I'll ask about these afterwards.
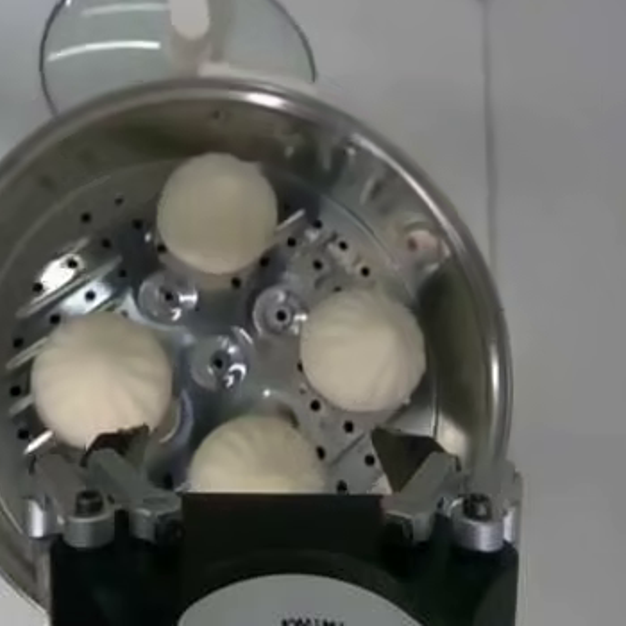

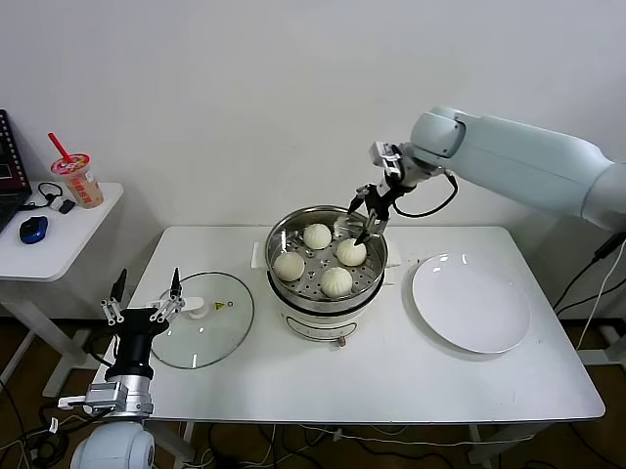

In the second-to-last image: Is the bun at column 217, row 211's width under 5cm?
Nope
